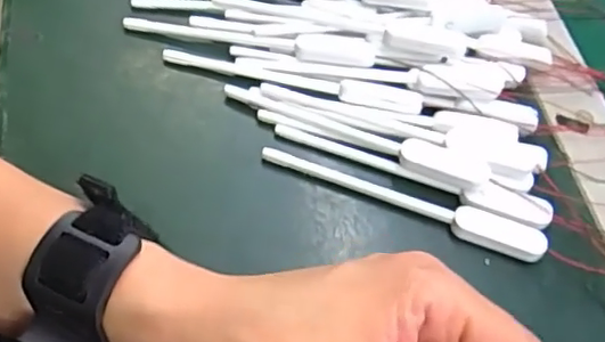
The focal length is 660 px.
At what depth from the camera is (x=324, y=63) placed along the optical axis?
366mm

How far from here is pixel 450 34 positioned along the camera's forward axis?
372 millimetres

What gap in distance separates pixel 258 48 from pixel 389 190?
112 mm

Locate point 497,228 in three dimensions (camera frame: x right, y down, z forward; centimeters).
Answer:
(9.5, 2.8, 32.1)

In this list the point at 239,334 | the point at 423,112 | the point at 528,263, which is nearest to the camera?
the point at 239,334

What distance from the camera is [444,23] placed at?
373 millimetres

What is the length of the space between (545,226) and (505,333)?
134 millimetres

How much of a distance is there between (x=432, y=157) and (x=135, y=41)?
0.181 metres

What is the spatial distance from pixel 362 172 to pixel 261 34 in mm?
100

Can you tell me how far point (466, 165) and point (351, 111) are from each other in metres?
0.068

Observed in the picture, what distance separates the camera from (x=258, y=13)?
38.2 cm

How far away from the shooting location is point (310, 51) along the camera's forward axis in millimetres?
368

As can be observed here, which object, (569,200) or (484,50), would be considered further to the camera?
(484,50)

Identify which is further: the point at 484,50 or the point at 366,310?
the point at 484,50

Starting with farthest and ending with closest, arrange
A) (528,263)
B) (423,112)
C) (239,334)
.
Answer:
(423,112)
(528,263)
(239,334)

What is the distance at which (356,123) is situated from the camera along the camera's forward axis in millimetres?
351

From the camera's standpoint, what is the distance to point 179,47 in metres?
0.373

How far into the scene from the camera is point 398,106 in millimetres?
357

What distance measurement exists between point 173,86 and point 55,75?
2.67 inches

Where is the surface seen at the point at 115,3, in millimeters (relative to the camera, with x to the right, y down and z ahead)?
(-111, -99, 388)

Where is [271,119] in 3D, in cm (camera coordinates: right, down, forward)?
(-1.6, -2.8, 35.2)

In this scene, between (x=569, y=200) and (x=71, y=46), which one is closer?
(x=569, y=200)

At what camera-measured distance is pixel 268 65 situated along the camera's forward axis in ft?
1.202
